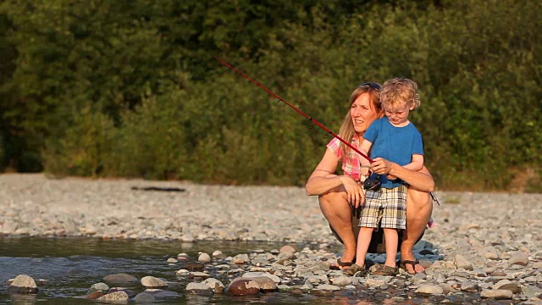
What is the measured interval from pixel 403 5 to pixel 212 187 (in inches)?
239

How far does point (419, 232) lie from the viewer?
10317 mm

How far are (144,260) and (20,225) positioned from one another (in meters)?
4.60

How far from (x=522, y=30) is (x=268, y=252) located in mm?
13513

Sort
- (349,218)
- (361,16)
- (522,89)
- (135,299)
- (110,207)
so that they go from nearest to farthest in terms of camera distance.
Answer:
(135,299)
(349,218)
(110,207)
(522,89)
(361,16)

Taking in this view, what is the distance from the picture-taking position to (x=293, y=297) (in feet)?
29.1

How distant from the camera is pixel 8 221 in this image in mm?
16663

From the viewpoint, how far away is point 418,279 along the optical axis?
983 cm

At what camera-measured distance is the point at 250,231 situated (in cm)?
1559

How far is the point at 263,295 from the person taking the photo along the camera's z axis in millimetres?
9029

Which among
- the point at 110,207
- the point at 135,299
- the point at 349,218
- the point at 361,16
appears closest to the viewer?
the point at 135,299

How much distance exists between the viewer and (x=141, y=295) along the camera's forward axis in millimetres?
8727

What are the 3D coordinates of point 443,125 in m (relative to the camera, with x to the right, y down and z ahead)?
(2.69, -0.42, 24.95)

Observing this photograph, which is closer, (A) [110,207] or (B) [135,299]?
(B) [135,299]

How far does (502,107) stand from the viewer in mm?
24163

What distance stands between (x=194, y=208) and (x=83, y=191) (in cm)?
556

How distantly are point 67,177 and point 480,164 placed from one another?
9546 millimetres

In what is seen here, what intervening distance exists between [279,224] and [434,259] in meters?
5.09

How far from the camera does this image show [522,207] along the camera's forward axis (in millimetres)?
19333

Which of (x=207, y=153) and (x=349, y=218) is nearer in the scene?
(x=349, y=218)

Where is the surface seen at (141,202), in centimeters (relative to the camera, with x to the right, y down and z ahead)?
(-173, 66, 2137)

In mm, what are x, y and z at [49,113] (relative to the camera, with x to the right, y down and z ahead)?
(-4826, -858, 34856)

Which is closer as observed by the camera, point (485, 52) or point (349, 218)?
point (349, 218)
